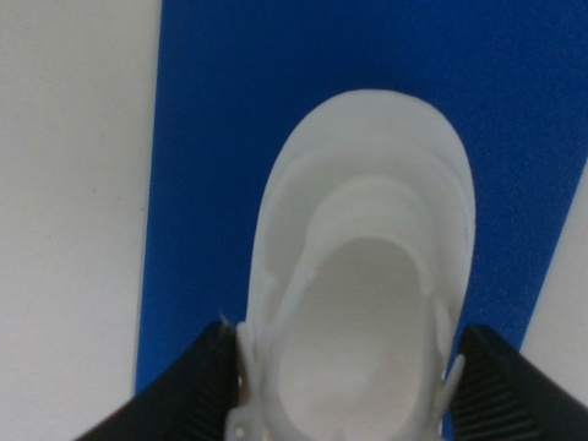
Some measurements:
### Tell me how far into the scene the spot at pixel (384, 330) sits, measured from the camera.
13.6 cm

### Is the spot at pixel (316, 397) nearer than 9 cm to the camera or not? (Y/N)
N

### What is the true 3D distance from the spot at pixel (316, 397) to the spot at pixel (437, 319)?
3.6 cm

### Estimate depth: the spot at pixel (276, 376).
13.5 cm

